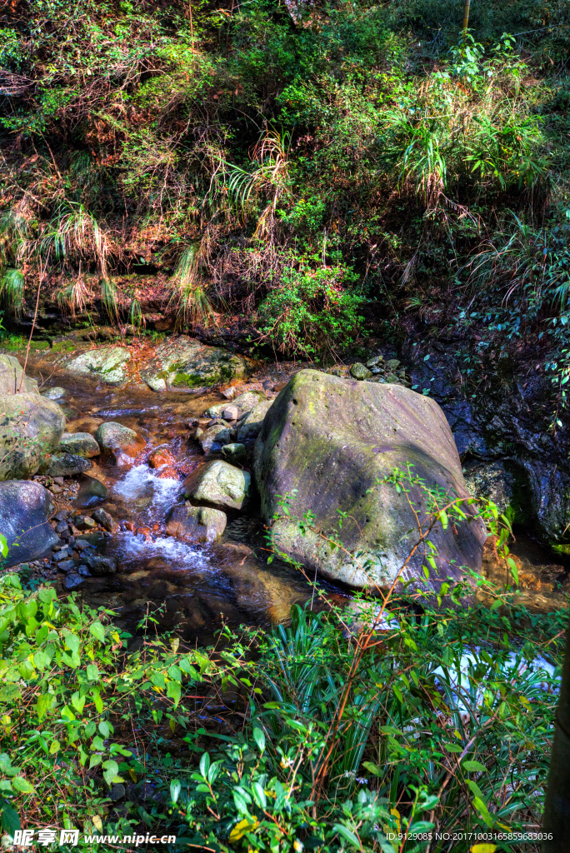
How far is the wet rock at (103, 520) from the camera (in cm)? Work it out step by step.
Opposite edges: (94, 510), (117, 530)
Actual size ≈ 24.8 cm
Apparent size = sqrt((117 - 94)^2 + (530 - 510)^2) = 30 px
Focal length ≈ 500 px
Depth = focal length * actual size / apparent size = 500 * 24.8 / 30 = 413.3 cm
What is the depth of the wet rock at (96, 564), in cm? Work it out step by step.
Opposite edges: (80, 558), (116, 569)
Actual size ≈ 26.8 cm
Apparent size = sqrt((116 - 80)^2 + (569 - 558)^2) = 38 px
Depth = focal length * actual size / apparent size = 500 * 26.8 / 38 = 352.6 cm
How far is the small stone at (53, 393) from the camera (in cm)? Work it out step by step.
Opposite edges: (42, 394), (66, 394)
Actual size ≈ 29.8 cm
Apparent size = 66 - 42 = 24 px
Depth = focal length * actual size / apparent size = 500 * 29.8 / 24 = 620.8 cm
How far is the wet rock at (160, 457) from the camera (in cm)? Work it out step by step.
Opposite edges: (148, 459), (175, 459)
Actual size ≈ 27.5 cm
Apparent size = 175 - 148 = 27 px
Depth = focal length * actual size / apparent size = 500 * 27.5 / 27 = 509.3 cm
